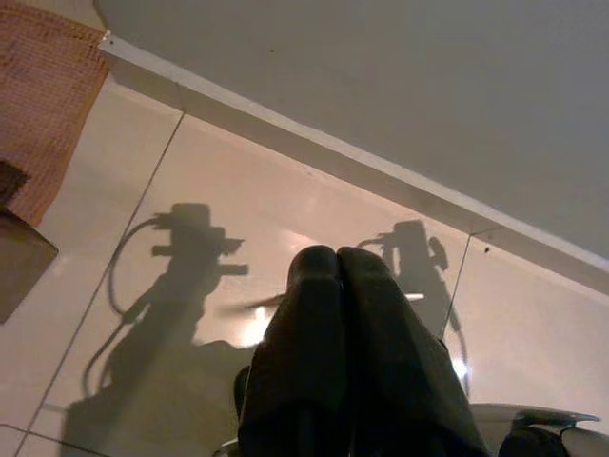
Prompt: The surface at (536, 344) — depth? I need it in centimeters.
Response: 74.1 centimeters

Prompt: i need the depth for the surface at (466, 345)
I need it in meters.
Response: 0.714 meters

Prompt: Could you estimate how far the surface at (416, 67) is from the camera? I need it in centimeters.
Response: 38.9 centimeters

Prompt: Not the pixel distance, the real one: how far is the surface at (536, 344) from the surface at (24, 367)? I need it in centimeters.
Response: 88.4 centimeters

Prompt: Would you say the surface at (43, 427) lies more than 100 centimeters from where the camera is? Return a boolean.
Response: False

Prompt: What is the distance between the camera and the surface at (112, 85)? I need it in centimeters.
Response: 64.7 centimeters

